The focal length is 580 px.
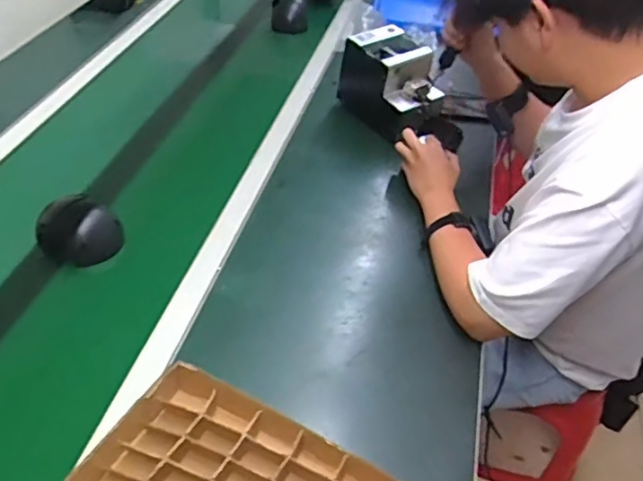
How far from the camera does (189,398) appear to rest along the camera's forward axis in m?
0.70

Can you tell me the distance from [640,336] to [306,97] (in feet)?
2.54

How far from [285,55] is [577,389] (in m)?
1.00

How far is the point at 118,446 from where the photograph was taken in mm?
631

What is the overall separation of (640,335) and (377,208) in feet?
1.55

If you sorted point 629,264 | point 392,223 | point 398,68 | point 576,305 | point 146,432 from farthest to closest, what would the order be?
point 398,68
point 392,223
point 576,305
point 629,264
point 146,432

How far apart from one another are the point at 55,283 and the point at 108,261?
8.3cm

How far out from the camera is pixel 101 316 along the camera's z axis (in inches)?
34.91

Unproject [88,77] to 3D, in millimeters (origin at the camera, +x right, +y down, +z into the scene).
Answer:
(-491, -344, 1226)

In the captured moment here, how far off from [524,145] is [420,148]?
0.927 ft

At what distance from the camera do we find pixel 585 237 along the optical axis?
2.239 feet

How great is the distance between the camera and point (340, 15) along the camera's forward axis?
154.6 cm

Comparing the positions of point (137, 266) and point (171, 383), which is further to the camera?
point (137, 266)

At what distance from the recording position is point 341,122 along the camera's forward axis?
4.004ft

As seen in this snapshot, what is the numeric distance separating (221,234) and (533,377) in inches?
23.18

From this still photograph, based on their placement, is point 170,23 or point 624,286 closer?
point 624,286

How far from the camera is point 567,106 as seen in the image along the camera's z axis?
88.2 centimetres

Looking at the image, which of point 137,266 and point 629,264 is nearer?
point 629,264

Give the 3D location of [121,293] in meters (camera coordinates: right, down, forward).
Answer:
(-0.313, 0.084, 0.910)

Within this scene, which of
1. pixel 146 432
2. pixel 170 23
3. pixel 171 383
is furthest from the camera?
pixel 170 23

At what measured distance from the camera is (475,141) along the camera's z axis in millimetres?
1313

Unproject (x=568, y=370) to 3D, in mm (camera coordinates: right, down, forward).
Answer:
(421, 222, 994)

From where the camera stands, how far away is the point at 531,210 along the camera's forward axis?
2.432 feet
